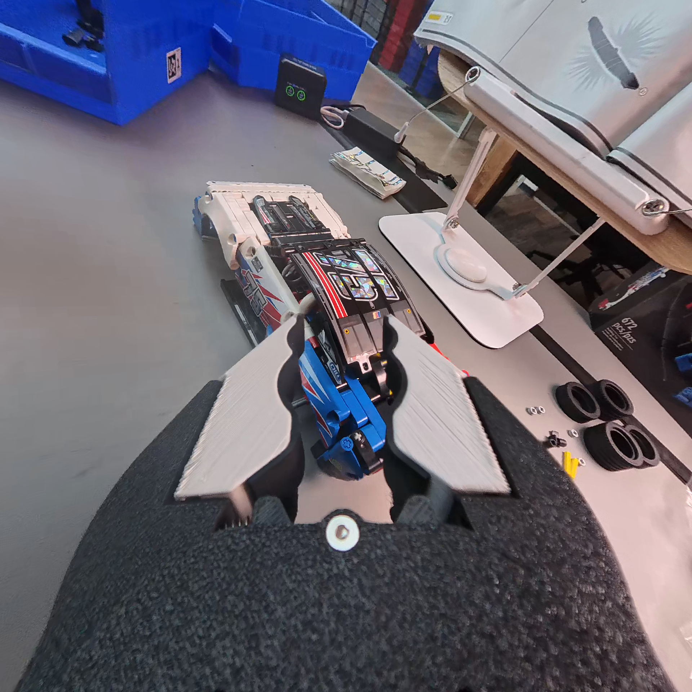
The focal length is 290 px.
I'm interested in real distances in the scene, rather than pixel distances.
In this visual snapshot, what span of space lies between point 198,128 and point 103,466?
397 millimetres

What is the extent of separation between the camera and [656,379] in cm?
38.0

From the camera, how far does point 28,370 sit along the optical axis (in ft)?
0.537

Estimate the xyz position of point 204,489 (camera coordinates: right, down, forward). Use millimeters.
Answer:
(-30, 31, 62)

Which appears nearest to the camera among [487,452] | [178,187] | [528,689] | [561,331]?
[528,689]

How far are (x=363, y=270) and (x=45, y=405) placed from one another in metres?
0.201

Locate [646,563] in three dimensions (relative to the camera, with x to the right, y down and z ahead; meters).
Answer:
(0.245, 0.177, 0.237)

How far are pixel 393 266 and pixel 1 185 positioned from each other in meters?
0.344

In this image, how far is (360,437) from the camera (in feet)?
0.523

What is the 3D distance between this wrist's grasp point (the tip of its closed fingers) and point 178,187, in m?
0.260

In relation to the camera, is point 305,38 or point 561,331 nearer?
point 561,331

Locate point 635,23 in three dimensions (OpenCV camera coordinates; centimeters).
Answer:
(20.5, -22.8, 20.6)

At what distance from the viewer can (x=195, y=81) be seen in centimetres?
42.4

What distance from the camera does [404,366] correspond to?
99 millimetres

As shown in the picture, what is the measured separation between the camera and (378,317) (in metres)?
0.191

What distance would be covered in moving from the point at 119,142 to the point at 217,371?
0.281m

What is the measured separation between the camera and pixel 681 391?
36.3 centimetres

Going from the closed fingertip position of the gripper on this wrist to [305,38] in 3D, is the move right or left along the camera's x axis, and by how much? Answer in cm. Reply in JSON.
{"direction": "left", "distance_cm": 6.5}

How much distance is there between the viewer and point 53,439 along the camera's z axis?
0.497ft

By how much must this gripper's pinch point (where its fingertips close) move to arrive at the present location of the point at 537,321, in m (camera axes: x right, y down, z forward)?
(0.251, -0.018, 0.228)

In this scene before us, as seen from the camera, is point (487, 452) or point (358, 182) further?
point (358, 182)

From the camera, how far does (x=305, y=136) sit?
454 mm

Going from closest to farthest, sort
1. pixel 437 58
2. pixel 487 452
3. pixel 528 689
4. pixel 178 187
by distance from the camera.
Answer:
1. pixel 528 689
2. pixel 487 452
3. pixel 178 187
4. pixel 437 58

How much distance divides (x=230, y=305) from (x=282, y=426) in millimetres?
184

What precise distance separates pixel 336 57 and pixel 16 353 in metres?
0.657

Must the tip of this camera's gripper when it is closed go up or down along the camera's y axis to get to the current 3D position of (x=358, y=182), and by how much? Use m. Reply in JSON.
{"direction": "up", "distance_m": 0.226}

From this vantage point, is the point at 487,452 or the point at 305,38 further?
the point at 305,38
